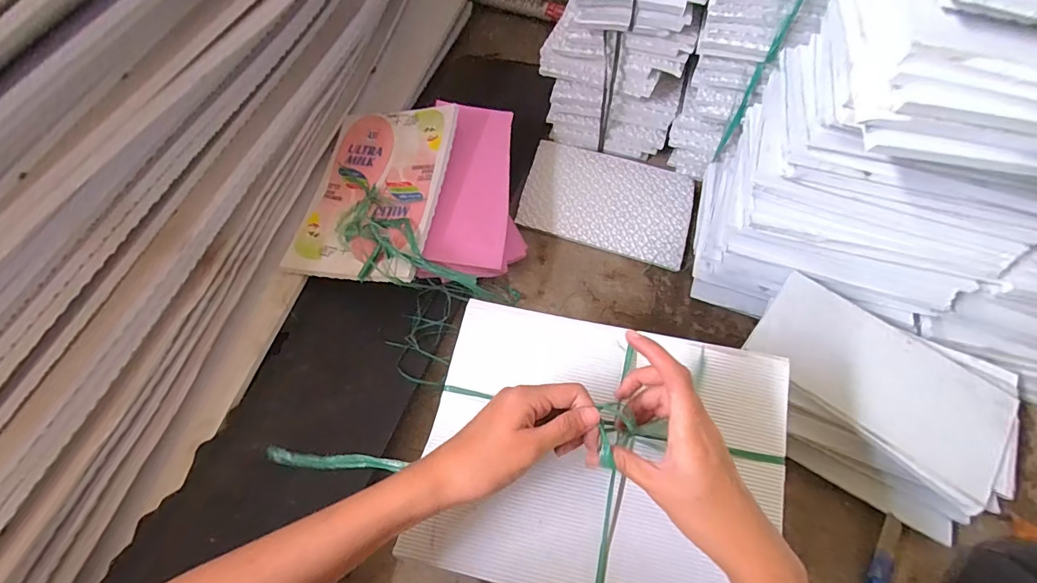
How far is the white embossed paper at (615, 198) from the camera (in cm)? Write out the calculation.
Opposite edges: (525, 179), (689, 227)
Physical size ≈ 27.7 cm
Size in pixels = √((689 - 525)² + (227 - 179)²) = 171 px
Focal length ≈ 460 px
Distance = focal length × physical size / size in pixels = 460 × 27.7 / 171 = 74.5 cm
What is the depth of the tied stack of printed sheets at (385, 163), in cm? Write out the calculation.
Opposite edges: (281, 267), (457, 108)
Physical size ≈ 32.7 cm
Size in pixels = √((457 - 281)² + (267 - 108)²) = 237 px
Distance = focal length × physical size / size in pixels = 460 × 32.7 / 237 = 63.5 cm
